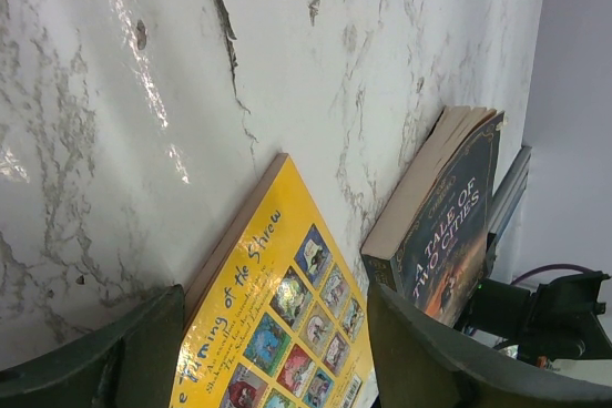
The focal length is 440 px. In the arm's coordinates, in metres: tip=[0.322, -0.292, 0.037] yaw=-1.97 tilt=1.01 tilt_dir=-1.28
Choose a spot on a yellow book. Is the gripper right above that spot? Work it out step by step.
Yellow book: at (274, 366)
Where the gripper would land: (231, 279)
Error right in the image ≈ 0.028 m
Error up in the image ≈ -0.052 m
Image right, in the arm's axes = (cos(yaw), sin(yaw)) = (cos(-1.97), sin(-1.97)) = (-0.389, -0.921)
Image up, in the arm's axes = (-sin(yaw), cos(yaw)) = (0.921, -0.389)
Move = error right · image right + error up · image up = 0.028 · (-0.389, -0.921) + (-0.052) · (0.921, -0.389) = (-0.059, -0.006) m
Target = tip + move = (0.322, -0.292) + (-0.059, -0.006) = (0.263, -0.298) m
Length of the move = √((-0.059)² + (-0.006)²) = 0.059 m
Lined up (within 0.02 m)? 0.059 ≥ 0.02, so no
